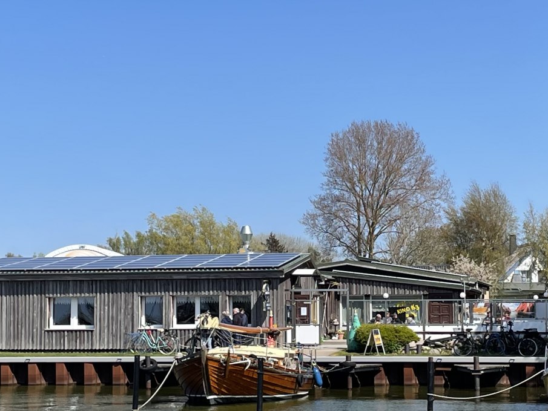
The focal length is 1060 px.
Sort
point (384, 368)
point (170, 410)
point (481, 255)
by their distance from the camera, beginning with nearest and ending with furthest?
point (170, 410)
point (384, 368)
point (481, 255)

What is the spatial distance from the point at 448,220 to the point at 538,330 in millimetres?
31664

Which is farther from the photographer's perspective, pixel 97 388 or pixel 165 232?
pixel 165 232

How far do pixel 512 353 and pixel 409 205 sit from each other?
28.2 meters

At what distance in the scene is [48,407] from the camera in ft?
80.2

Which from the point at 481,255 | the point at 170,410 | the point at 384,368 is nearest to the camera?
the point at 170,410

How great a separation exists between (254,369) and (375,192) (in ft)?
109

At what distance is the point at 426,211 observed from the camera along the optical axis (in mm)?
57190

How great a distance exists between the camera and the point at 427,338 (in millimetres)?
33026

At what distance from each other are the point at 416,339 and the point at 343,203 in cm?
2668

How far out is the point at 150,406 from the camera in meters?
24.8

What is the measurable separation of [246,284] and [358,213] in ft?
84.5

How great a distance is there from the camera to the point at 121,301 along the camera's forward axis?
32706 mm

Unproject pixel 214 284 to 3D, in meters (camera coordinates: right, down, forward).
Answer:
(-1.78, 2.39, 32.00)

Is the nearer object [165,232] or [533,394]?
[533,394]

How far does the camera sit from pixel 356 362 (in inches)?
1106

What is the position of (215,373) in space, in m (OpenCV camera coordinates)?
(-1.34, 3.88, 24.46)

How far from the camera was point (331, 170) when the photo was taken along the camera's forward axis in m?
57.7

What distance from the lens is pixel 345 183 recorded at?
57236 mm

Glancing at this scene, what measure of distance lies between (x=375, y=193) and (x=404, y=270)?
18.6 m

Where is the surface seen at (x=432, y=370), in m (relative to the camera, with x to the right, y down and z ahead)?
(3.29, 3.43, 21.90)

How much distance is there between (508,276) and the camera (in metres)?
69.8

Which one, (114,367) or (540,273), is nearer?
(114,367)
